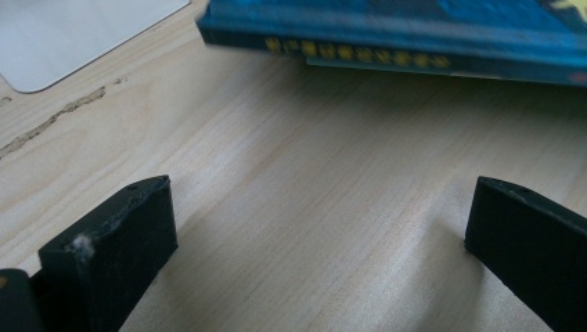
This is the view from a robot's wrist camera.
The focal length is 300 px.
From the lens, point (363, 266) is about 9.2 centimetres away.
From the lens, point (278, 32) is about 8.4 centimetres away.
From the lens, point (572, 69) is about 8.4 centimetres away.
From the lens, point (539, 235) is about 6.4 centimetres away.
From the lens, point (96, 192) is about 10.2 centimetres away.
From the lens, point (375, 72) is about 12.8 centimetres away.
